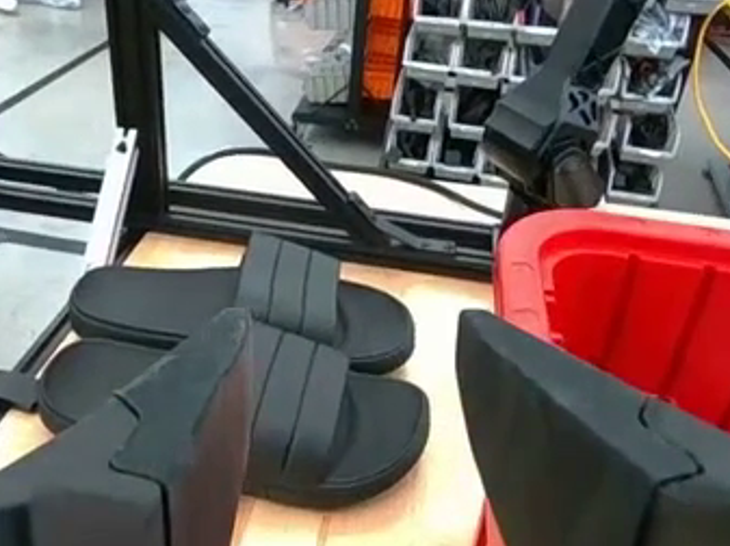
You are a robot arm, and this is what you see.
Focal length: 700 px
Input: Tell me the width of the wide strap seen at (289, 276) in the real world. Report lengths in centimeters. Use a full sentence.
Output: The breadth of the wide strap seen at (289, 276) is about 7.4 centimeters.
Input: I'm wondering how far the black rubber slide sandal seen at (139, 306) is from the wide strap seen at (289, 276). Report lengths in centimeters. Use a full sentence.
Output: Measured in 3D, the distance from the wide strap seen at (289, 276) to the black rubber slide sandal seen at (139, 306) is 11.6 centimeters.
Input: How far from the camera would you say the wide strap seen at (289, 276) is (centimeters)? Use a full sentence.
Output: The z-distance from the camera to the wide strap seen at (289, 276) is 52.1 centimeters.
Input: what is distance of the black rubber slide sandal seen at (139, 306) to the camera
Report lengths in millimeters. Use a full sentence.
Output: The black rubber slide sandal seen at (139, 306) is at a depth of 530 millimeters.
